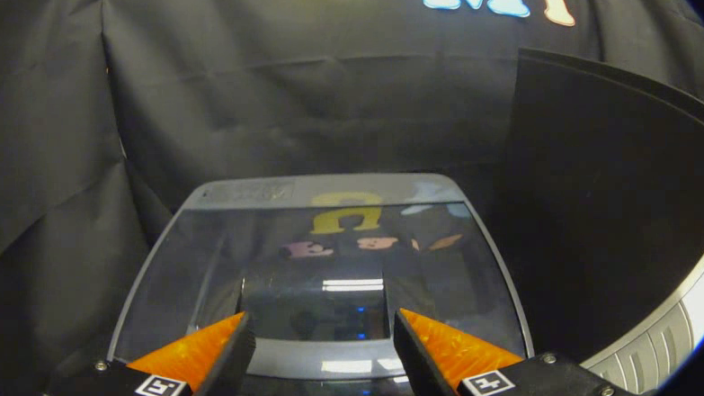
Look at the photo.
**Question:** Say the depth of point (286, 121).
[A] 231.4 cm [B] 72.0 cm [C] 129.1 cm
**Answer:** B

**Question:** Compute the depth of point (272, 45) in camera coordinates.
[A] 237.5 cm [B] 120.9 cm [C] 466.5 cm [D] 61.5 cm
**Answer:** D

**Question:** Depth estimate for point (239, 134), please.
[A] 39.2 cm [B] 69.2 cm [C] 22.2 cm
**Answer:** B

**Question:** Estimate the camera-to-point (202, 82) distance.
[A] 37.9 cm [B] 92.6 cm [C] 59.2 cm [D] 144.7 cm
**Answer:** C

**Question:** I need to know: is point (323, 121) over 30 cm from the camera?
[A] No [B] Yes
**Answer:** B

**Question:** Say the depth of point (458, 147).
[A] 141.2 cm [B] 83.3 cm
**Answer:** B

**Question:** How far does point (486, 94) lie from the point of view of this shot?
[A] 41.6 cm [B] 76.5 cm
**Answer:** B

